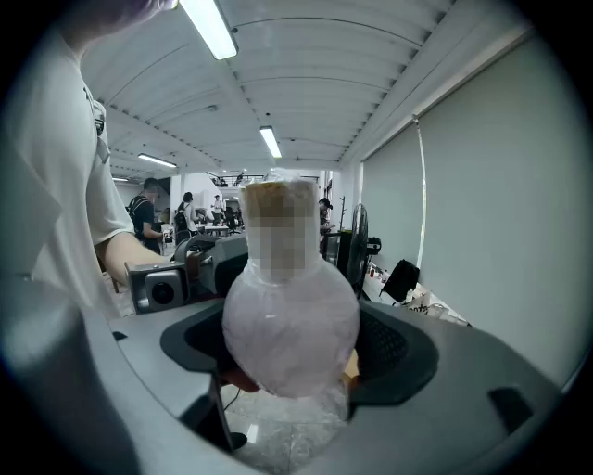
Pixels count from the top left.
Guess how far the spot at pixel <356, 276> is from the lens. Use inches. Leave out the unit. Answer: 53.0
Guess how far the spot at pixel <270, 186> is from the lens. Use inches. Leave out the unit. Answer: 2.7
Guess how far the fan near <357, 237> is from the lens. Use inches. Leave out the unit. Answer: 51.0
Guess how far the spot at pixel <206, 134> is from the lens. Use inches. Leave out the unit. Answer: 92.9
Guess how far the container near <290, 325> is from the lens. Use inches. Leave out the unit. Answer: 2.6
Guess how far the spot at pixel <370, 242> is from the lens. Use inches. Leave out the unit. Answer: 49.7
